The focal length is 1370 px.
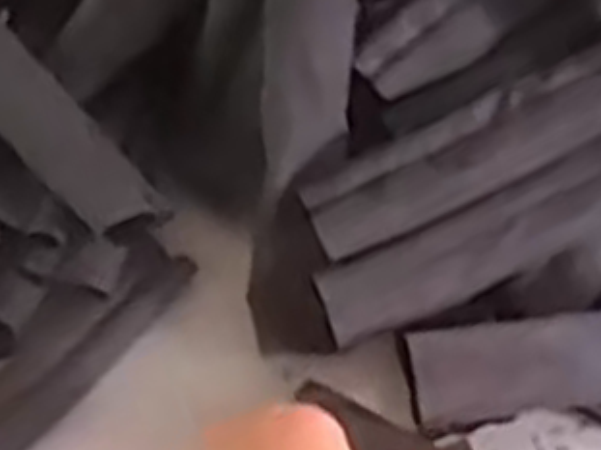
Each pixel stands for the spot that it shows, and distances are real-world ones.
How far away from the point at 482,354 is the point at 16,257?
0.591 ft

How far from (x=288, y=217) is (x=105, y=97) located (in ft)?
0.371

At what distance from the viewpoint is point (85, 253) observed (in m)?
0.536

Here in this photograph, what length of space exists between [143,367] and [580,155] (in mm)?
182

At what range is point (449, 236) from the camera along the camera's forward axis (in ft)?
1.652

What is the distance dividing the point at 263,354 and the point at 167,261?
0.056m

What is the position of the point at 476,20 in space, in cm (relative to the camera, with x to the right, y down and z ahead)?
(6.6, -7.7, 51.2)

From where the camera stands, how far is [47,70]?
0.550 metres

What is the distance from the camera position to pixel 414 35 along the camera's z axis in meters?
0.512

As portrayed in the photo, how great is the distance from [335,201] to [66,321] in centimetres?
11.3

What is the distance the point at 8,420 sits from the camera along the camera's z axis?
1.707 feet

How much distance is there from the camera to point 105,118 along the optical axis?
1.885 feet

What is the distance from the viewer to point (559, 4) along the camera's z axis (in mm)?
517

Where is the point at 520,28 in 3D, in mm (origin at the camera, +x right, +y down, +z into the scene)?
(84, -76, 519)

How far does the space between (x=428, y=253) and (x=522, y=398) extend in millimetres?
63

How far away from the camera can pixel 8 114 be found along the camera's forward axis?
0.534 metres

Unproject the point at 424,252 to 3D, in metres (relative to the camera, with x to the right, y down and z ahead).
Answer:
(0.045, 0.010, 0.502)

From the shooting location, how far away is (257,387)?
528 millimetres
